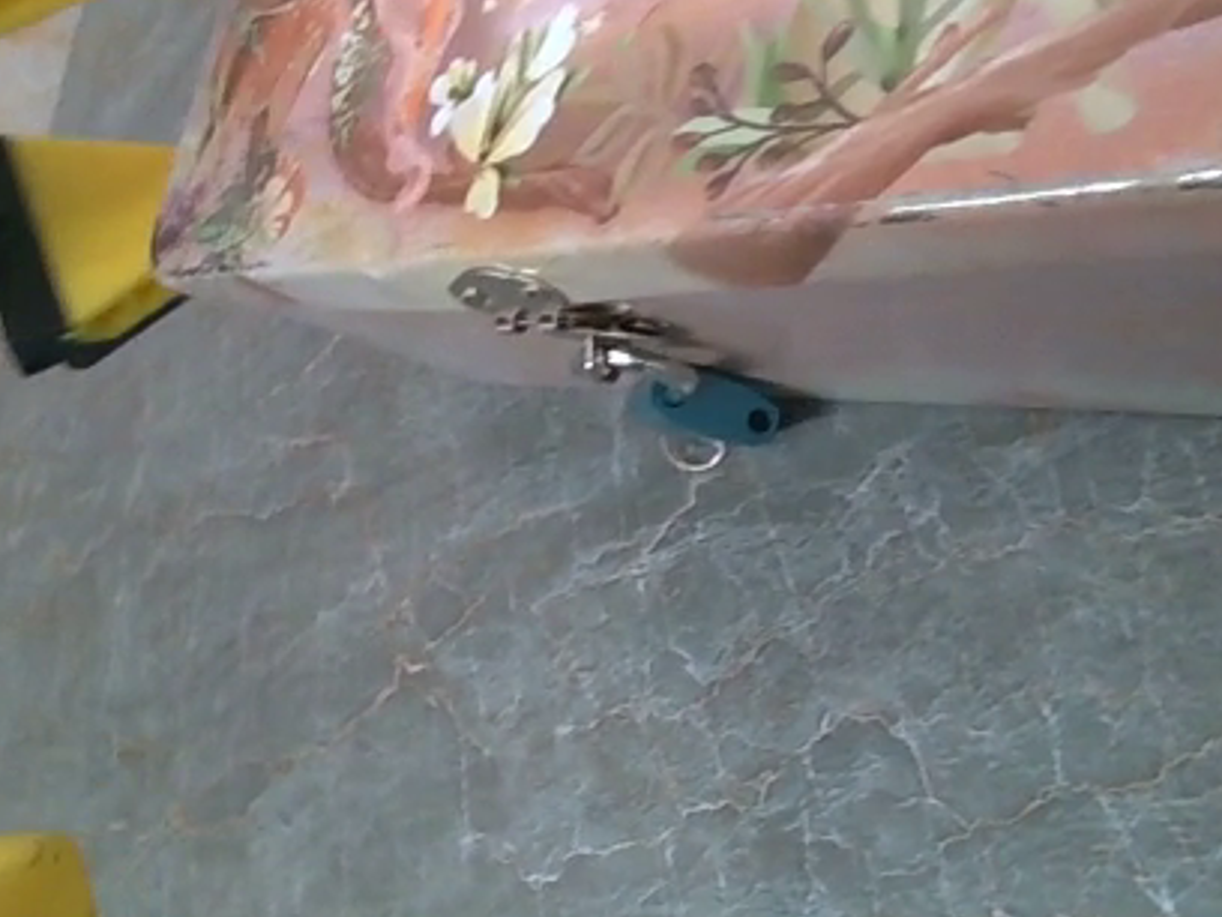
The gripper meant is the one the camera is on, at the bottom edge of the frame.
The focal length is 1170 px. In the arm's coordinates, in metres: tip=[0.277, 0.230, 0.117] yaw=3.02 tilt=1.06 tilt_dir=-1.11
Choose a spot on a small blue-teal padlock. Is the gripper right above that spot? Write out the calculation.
Small blue-teal padlock: at (729, 412)
Going straight down, the gripper lands at: (1191, 890)
Error right in the image ≈ -0.066 m
Error up in the image ≈ 0.085 m
Image right, in the arm's axes = (cos(yaw), sin(yaw)) = (cos(3.02), sin(3.02)) = (-0.993, 0.121)
Image up, in the arm's axes = (-sin(yaw), cos(yaw)) = (-0.121, -0.993)
Move = error right · image right + error up · image up = -0.066 · (-0.993, 0.121) + 0.085 · (-0.121, -0.993) = (0.055, -0.092) m
Goal = tip + move = (0.277, 0.230) + (0.055, -0.092) = (0.332, 0.138) m
Distance to move = √(0.055² + (-0.092)²) = 0.107 m
Lined up (within 0.02 m)? 0.107 ≥ 0.02, so no
